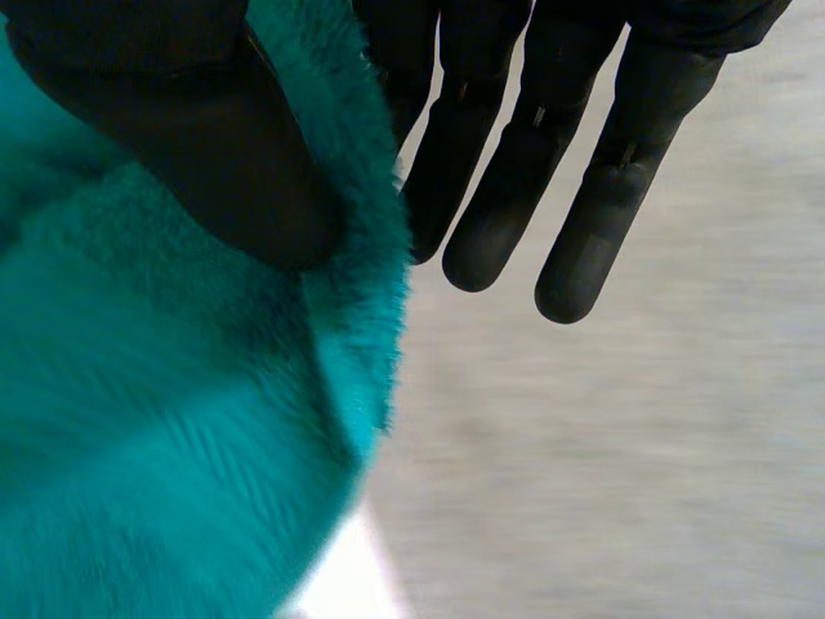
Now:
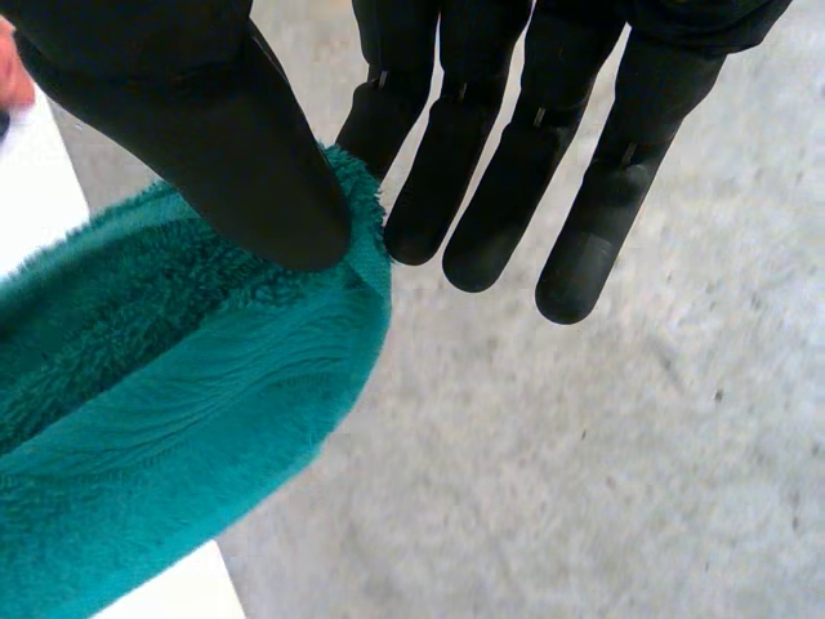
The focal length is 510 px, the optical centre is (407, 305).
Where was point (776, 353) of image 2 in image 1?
out of view
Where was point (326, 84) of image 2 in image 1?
out of view
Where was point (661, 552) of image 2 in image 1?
[792, 413]
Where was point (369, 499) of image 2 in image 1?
[463, 339]
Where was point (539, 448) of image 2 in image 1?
[659, 294]
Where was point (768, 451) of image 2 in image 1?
out of view
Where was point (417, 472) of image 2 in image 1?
[516, 314]
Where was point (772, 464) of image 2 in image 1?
out of view
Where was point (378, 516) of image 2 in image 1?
[471, 357]
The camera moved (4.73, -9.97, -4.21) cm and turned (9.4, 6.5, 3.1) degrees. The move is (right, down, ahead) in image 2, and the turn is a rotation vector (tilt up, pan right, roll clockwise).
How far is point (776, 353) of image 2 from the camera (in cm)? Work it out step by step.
Same point in image 1: out of view, so can't triangulate
Estimated depth ~ 54.9 cm
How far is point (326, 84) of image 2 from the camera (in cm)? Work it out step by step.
Same point in image 1: out of view, so can't triangulate
Estimated depth ~ 68.4 cm
